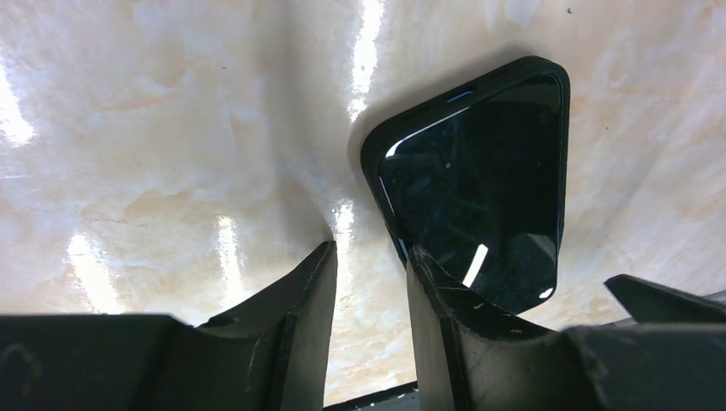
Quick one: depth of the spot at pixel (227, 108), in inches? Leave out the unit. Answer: 4.0
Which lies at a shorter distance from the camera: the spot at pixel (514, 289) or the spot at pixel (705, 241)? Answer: spot at pixel (514, 289)
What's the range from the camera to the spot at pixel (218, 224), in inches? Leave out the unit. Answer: 5.0
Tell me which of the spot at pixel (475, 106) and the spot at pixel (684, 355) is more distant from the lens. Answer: spot at pixel (475, 106)
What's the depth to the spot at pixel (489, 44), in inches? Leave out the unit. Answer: 4.6
